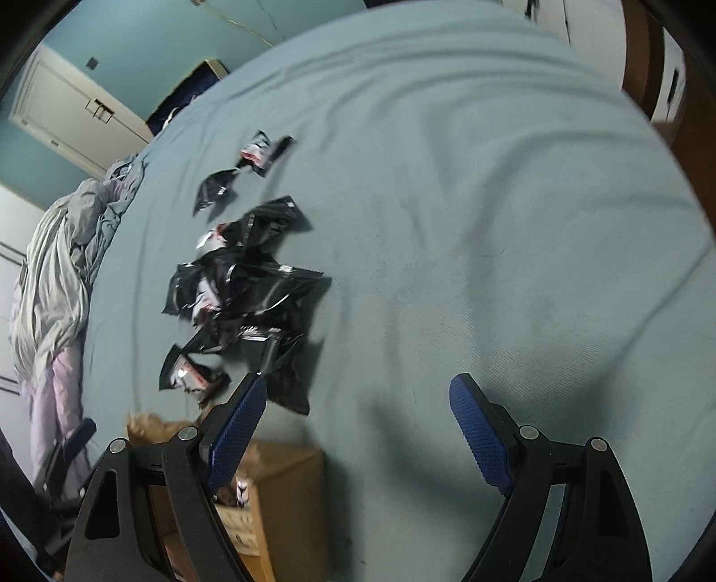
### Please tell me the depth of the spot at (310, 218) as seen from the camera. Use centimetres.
roughly 23.5 centimetres

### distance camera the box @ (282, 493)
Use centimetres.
roughly 12.4 centimetres

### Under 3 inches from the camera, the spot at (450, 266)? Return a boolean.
false

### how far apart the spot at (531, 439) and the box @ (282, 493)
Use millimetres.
roughly 129 millimetres

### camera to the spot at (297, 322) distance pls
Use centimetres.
roughly 20.2 centimetres

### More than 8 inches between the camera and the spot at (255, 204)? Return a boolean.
true

